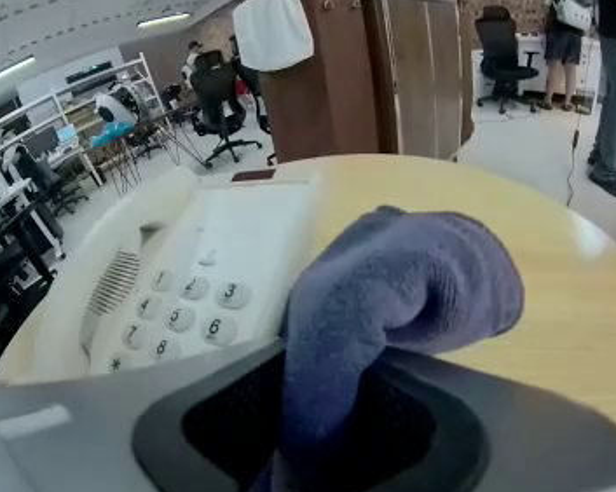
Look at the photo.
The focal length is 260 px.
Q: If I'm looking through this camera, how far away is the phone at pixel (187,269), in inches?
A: 5.9
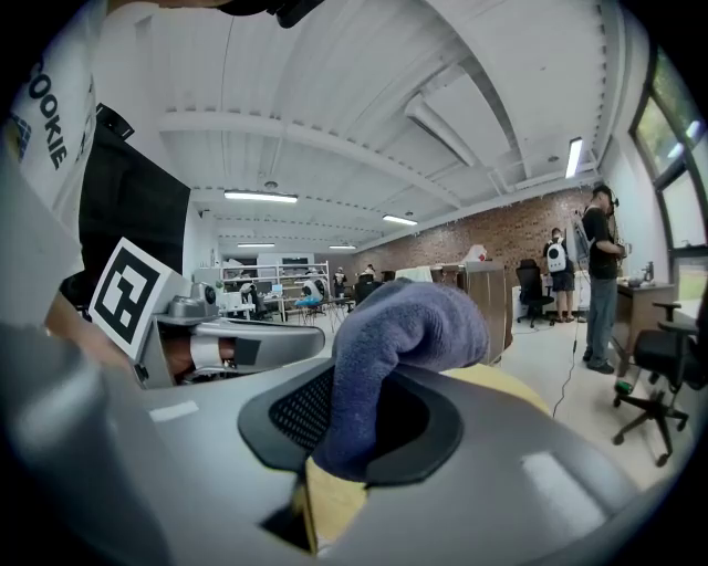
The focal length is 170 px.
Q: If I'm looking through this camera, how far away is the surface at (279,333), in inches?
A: 4.5
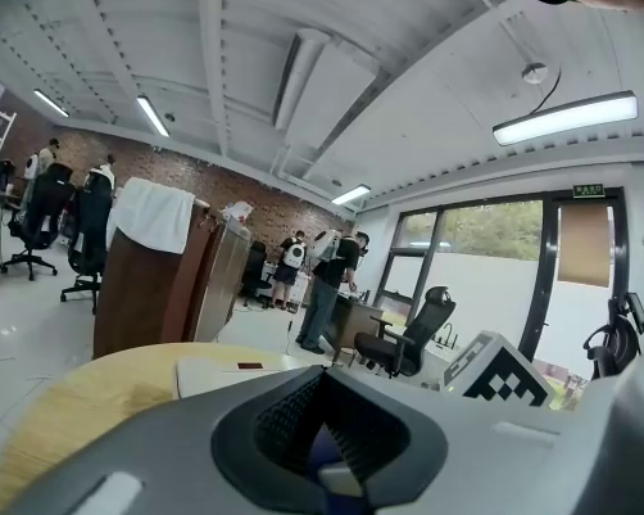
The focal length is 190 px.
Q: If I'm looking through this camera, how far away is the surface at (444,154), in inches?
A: 84.9
